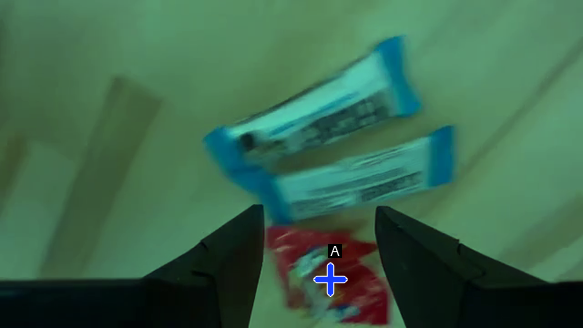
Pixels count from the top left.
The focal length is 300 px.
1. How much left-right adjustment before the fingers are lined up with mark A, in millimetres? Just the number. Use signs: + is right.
8
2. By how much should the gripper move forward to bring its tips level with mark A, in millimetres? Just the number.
25
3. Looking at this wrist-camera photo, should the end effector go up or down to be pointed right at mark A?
down
